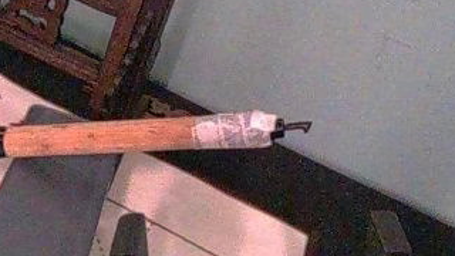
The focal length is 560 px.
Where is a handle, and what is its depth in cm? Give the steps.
Location: (243, 130)
Endpoints: (3, 144), (274, 128)
Span in pixels = √((274 − 3)² + (144 − 128)²) = 271 px
Real span ≈ 11.3 cm
Distance from the camera = focal length × real span / span in pixels = 560 × 11.3 / 271 = 23.4 cm
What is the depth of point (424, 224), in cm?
42.2
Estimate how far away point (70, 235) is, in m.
0.217
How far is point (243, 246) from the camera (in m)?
0.330
